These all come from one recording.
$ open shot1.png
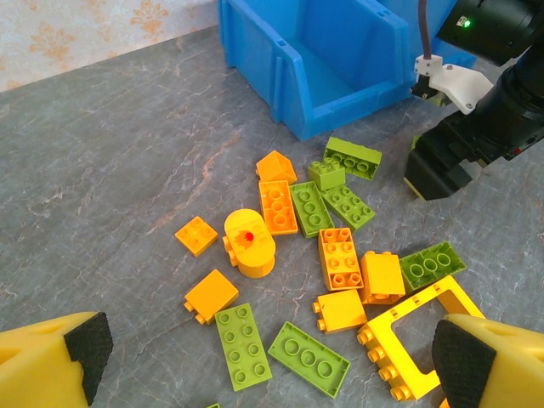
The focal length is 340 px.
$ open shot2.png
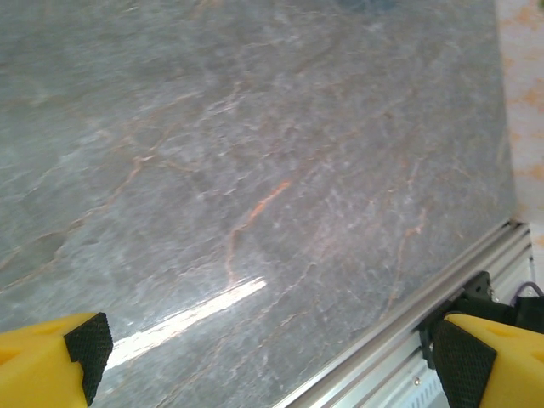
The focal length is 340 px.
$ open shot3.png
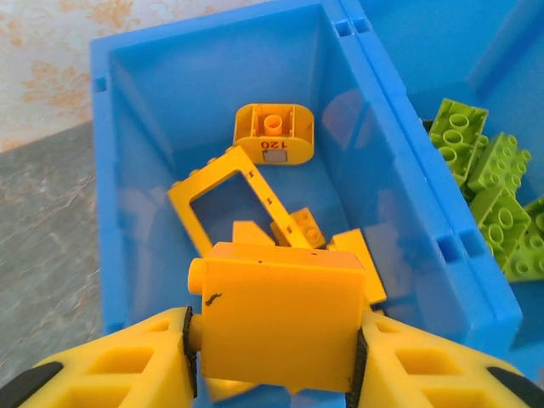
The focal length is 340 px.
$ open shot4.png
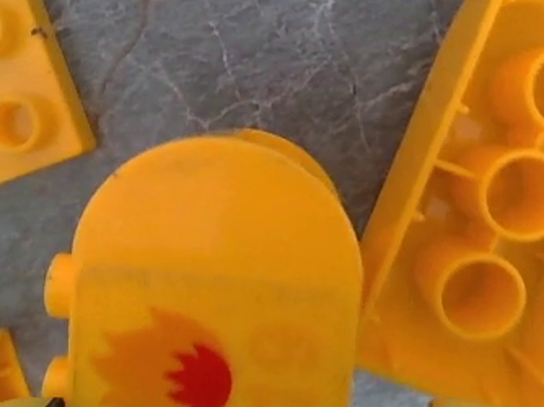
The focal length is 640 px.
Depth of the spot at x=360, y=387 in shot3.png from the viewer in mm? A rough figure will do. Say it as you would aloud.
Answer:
seventy-four millimetres
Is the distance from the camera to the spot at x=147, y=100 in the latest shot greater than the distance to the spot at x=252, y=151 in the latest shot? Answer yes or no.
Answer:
yes
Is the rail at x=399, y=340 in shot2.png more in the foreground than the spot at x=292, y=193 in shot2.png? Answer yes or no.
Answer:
no
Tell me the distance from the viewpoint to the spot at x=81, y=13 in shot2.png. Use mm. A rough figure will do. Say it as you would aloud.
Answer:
two hundred thirteen millimetres
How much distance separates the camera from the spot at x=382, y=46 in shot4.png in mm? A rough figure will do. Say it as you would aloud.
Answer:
one hundred ten millimetres
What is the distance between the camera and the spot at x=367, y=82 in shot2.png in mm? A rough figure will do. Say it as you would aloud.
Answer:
three hundred seventy-seven millimetres
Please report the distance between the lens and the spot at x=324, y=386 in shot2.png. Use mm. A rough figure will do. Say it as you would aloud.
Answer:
three hundred forty-three millimetres
